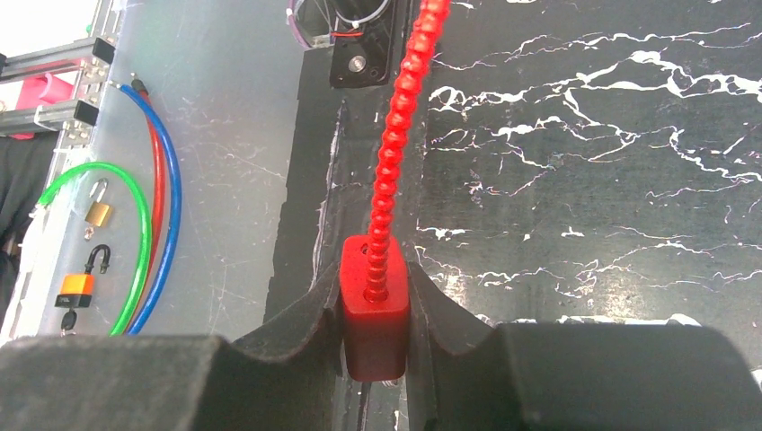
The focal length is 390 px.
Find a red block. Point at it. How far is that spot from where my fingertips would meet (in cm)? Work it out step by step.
Where the fingertips would meet: at (376, 269), depth ≈ 14.9 cm
Red block: at (376, 321), depth ≈ 10.0 cm
Forward = object depth − fingertip depth = 10.0 − 14.9 = -4.9 cm
Right of the fingertips ≈ 0.1 cm
Down from the fingertips ≈ 0.7 cm
Straight-line distance = √(forward² + right² + down²) = √((-4.9)² + 0.1² + 0.7²) = 5.0 cm
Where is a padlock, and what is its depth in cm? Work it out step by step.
Location: (75, 295)
Edge pixels: (68, 308), (100, 244)
Size in pixels = √((100 − 68)² + (308 − 244)²) = 72 px
Actual size ≈ 8.9 cm
Depth = focal length × actual size / size in pixels = 390 × 8.9 / 72 = 48.2 cm
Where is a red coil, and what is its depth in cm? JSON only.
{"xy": [385, 193], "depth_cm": 8.7}
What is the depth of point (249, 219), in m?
0.441
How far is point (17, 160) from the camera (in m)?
0.719
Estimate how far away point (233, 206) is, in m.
0.455
